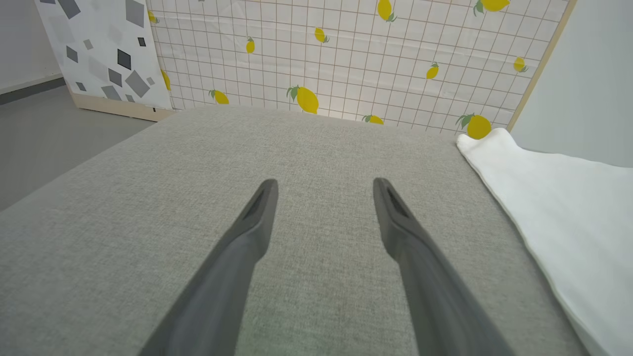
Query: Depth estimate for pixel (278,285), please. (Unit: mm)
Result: 147mm
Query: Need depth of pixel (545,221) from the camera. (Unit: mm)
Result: 199mm
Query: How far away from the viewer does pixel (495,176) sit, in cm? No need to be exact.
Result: 25cm
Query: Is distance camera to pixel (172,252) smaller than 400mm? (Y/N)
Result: Y
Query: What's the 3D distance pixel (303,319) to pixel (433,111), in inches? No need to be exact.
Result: 33in
